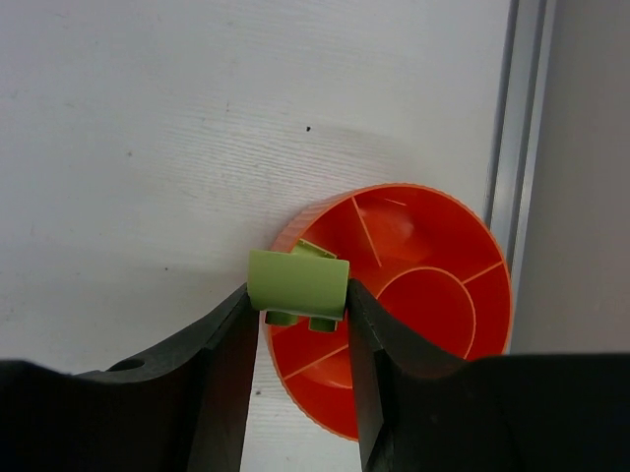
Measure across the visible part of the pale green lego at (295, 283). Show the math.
Actual size ~ 3.3 cm
Endpoints: (248, 278), (347, 290)
Size in pixels = sqrt((347 - 248)**2 + (290 - 278)**2) = 100 px
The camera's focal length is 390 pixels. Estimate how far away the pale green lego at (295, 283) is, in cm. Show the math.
Depth = focal length * actual size / size in pixels = 390 * 3.3 / 100 = 12.9 cm
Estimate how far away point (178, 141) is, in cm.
27.2
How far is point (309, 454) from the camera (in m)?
0.310
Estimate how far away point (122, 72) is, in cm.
26.1
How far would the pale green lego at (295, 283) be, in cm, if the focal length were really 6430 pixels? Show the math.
Depth = focal length * actual size / size in pixels = 6430 * 3.3 / 100 = 212.2 cm
